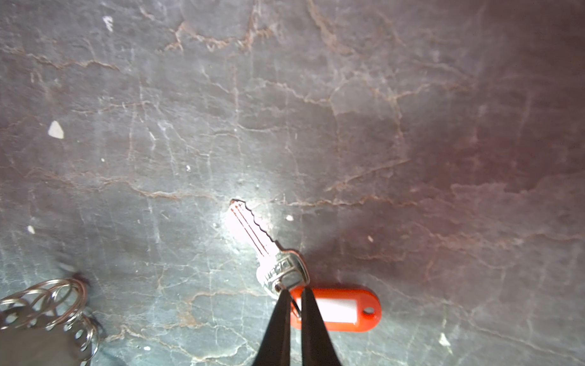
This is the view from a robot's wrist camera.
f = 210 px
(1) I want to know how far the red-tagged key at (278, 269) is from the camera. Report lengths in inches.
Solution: It's 4.3 inches away.
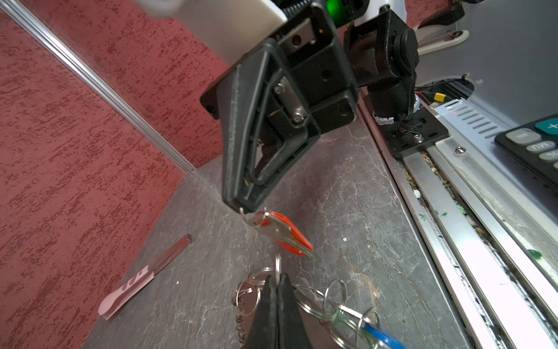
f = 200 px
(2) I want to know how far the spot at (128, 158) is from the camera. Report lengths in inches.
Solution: It's 27.6 inches away.
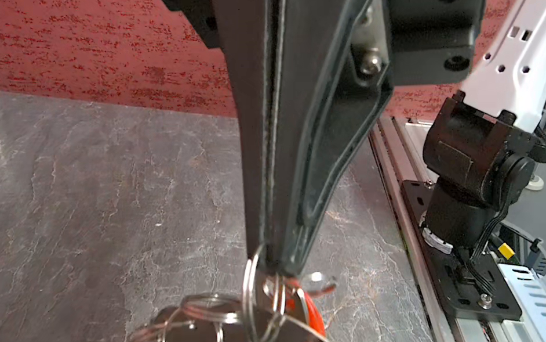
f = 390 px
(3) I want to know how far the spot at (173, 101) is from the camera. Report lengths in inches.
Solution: It's 28.5 inches away.
